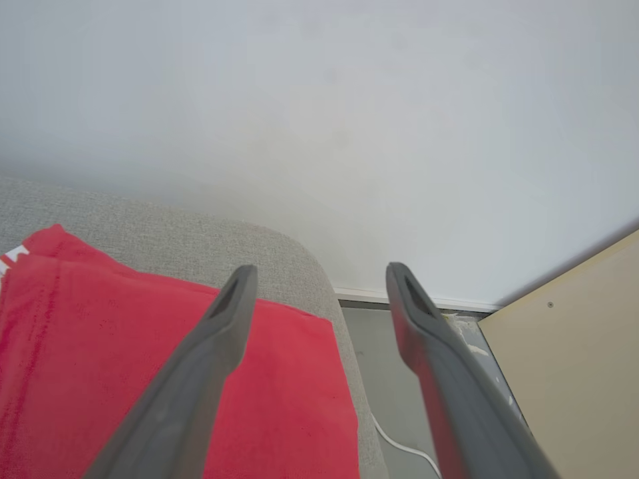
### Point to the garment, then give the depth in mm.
(73, 353), 179 mm

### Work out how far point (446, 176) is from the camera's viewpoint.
About 497 mm.

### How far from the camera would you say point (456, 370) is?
About 67 mm.

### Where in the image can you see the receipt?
There isn't a receipt in this view.

